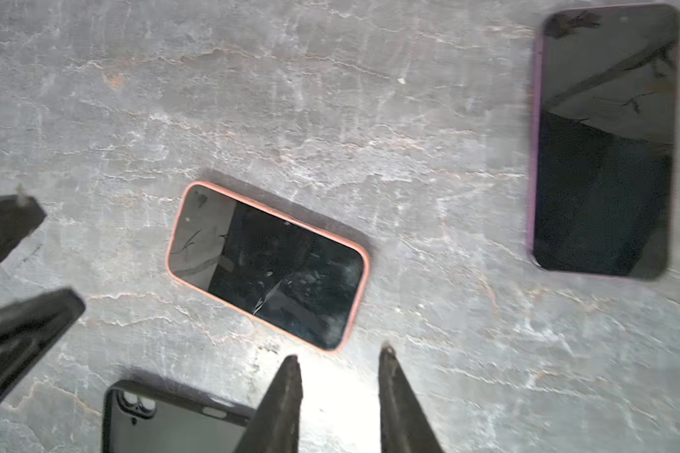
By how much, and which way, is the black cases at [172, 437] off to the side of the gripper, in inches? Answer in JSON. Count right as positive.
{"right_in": -5.1}
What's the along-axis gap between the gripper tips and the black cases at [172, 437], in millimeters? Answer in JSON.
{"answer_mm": 88}
